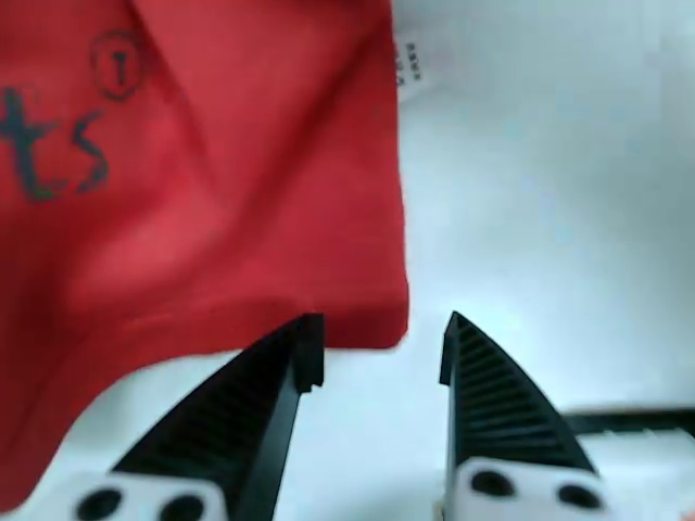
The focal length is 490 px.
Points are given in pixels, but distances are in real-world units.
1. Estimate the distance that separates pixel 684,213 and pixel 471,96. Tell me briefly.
Looks like 7.2 centimetres.
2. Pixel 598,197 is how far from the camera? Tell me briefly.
Roughly 13.2 centimetres from the viewpoint.
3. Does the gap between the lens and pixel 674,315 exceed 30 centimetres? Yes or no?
no
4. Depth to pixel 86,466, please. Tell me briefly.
The camera is 17.0 centimetres from pixel 86,466.
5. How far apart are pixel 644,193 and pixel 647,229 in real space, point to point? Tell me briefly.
I get 1.2 centimetres.
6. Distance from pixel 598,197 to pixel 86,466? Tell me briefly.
Approximately 18.5 centimetres.
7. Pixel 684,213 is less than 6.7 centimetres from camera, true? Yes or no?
no
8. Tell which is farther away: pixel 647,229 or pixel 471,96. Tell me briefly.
Pixel 647,229 is the farther one.
